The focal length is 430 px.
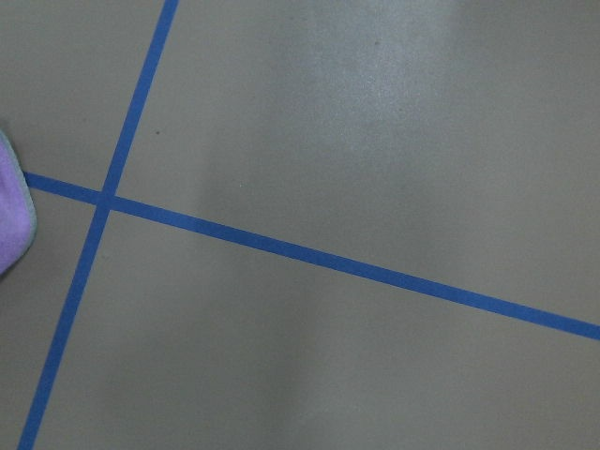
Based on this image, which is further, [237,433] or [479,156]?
[479,156]

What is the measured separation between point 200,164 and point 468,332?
0.727 feet

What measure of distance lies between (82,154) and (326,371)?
0.230 meters

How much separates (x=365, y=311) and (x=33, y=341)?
228 millimetres

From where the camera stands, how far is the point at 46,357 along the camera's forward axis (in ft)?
0.965

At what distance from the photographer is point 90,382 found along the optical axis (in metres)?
0.293

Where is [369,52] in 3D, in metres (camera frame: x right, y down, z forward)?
(0.051, -0.126, 0.319)

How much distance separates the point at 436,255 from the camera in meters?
0.305

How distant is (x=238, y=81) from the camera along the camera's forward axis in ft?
1.035

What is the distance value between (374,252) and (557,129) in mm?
162

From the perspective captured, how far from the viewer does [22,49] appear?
1.035 ft

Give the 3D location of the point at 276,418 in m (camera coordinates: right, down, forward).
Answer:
(-0.017, 0.132, 0.293)

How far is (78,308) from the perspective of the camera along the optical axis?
298 millimetres

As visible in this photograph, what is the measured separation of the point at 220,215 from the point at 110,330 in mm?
109

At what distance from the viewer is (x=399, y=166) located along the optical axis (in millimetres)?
311

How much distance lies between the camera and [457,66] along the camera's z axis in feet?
1.047

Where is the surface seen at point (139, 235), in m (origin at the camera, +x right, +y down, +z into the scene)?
(-0.113, 0.009, 0.304)

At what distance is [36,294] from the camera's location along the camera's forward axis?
298mm

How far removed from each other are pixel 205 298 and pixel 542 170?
257 millimetres
